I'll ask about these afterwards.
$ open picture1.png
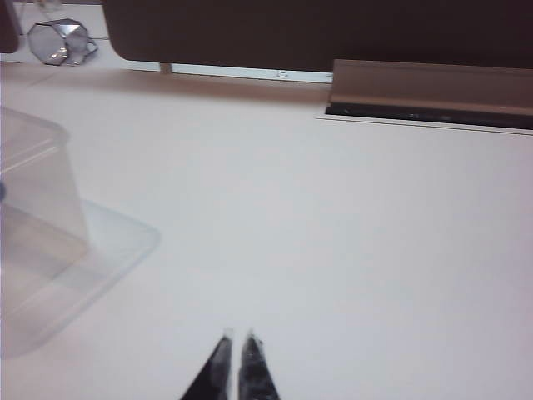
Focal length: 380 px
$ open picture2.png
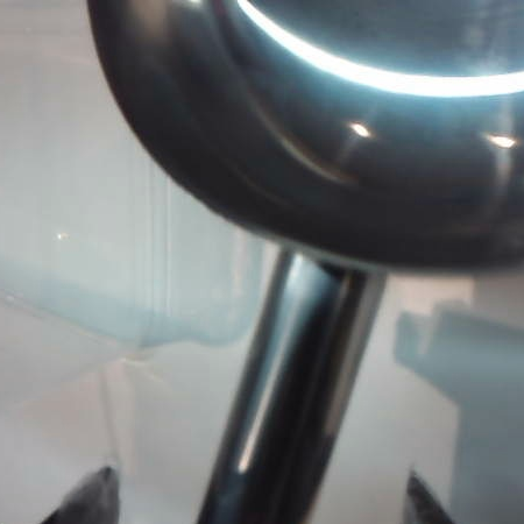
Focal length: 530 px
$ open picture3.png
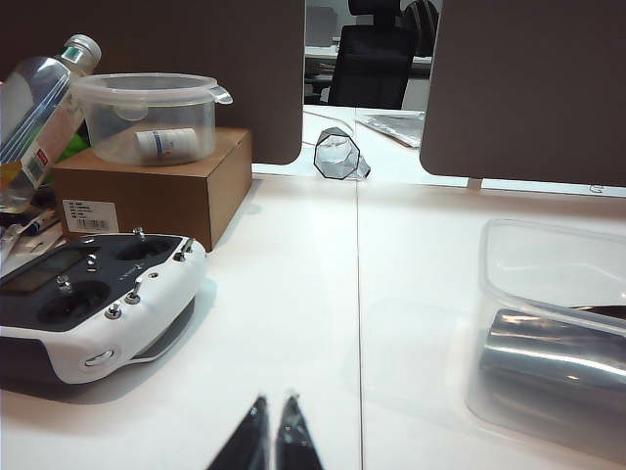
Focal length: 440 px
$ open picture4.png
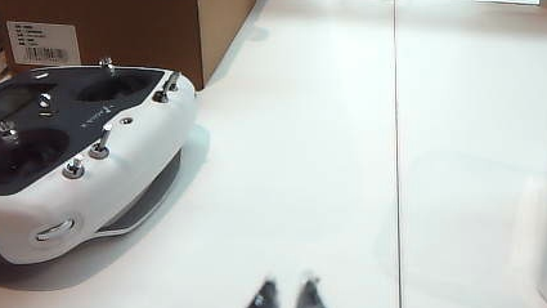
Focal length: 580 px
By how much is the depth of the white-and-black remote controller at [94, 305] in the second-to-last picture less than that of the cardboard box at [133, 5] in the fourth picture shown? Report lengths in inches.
6.4 inches
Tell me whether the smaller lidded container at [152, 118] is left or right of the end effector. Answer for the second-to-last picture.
left
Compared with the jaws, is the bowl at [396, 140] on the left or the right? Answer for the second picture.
right
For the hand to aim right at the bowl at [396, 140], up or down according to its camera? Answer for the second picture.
up
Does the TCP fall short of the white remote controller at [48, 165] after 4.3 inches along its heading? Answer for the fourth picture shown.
yes
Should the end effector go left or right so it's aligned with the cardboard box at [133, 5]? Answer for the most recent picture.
left
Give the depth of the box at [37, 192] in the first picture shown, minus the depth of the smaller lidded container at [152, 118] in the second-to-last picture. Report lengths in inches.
-8.0 inches
